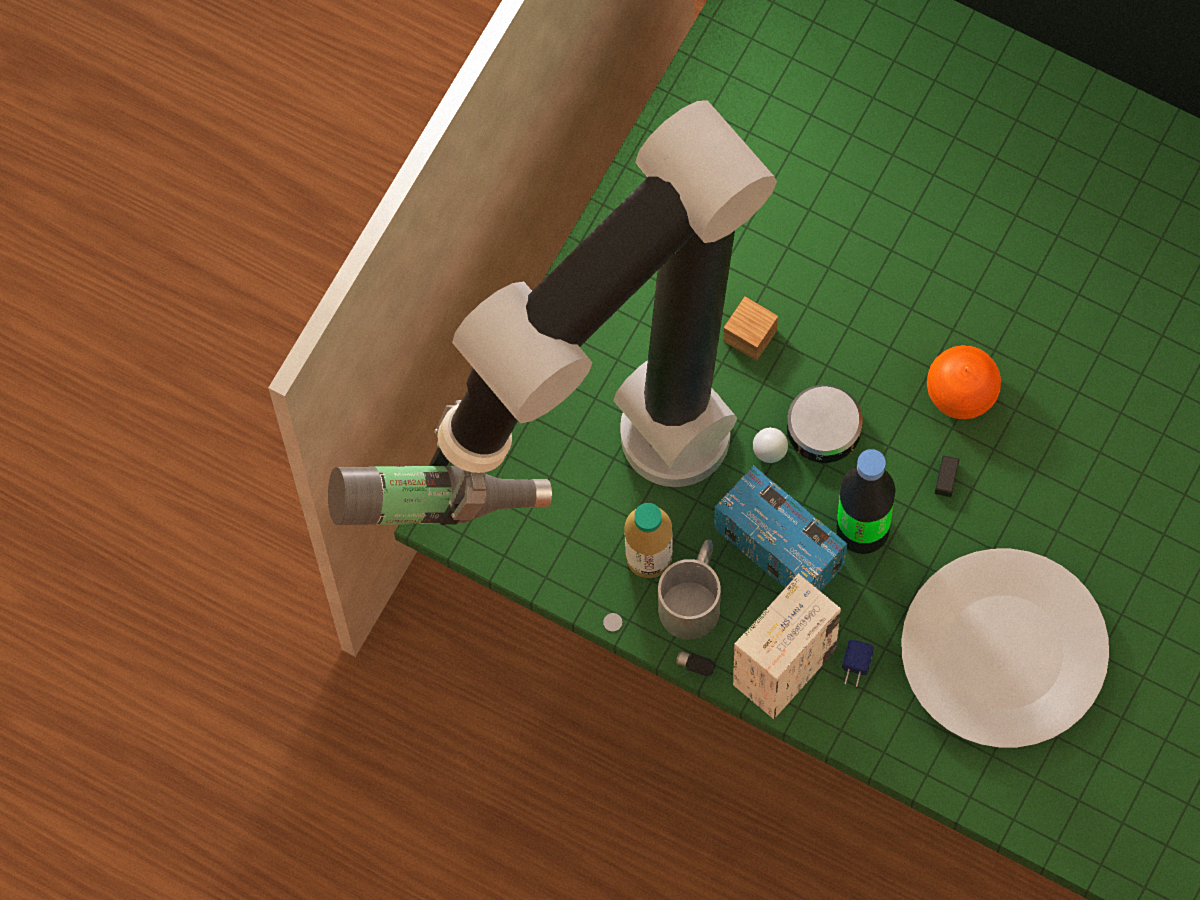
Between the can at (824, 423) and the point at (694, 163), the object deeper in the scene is the can at (824, 423).
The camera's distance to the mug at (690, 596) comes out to 4.68 metres.
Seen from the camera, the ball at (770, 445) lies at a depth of 4.70 metres.
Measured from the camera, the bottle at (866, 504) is 4.55 metres away.
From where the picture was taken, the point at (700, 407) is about 4.58 metres away.
